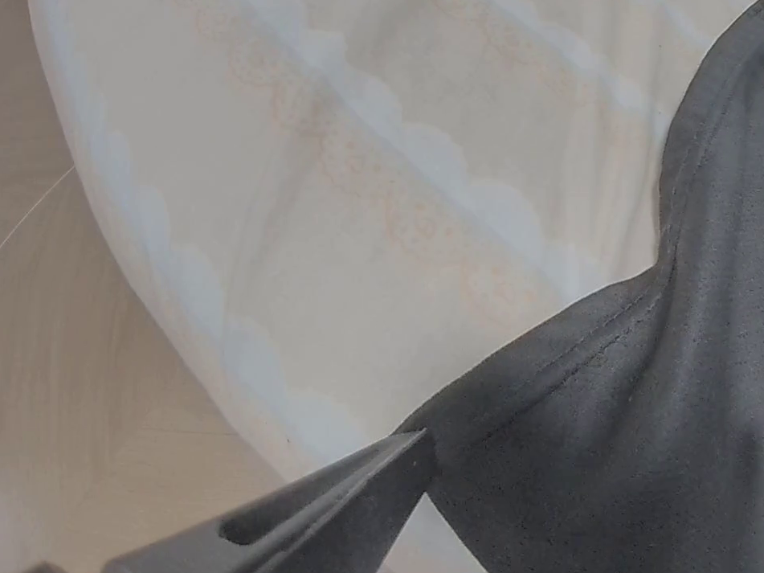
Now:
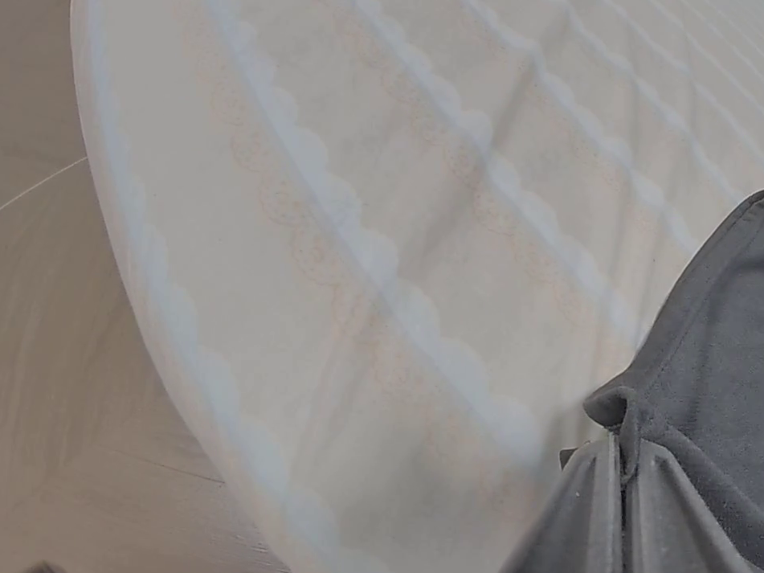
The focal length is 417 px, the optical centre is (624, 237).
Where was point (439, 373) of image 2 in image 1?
[402, 157]
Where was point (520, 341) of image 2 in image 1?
[503, 120]
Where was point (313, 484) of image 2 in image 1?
[247, 310]
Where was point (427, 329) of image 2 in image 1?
[385, 113]
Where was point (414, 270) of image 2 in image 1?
[368, 58]
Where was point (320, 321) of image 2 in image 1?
[258, 120]
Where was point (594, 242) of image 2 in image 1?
[584, 26]
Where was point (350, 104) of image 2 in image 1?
out of view
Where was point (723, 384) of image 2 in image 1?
out of view
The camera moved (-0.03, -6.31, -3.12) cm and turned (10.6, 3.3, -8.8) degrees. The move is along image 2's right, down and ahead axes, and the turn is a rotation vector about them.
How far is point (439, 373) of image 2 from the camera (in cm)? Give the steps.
Same point in image 1: (402, 157)
Lens distortion: too large to triangulate
Estimated depth ≈ 14.2 cm
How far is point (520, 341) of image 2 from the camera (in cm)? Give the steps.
Same point in image 1: (503, 120)
Lens distortion: small
Corrected for the turn = (503, 120) rotated by (-10.6, -3.3, 8.8) degrees = (495, 180)
Parallax in y = 180 - 341 = -161 px
Pixels from centre = 180 - 237 = -57 px
Depth = (focal length * move down - pixels from centre * move ahead) / parallax = (417 * (-6.31) - (-57) * (-3.12)) / (-161) = (-2631.27 - 177.84) / (-161) = -2809.11 / (-161) = 17.4 cm
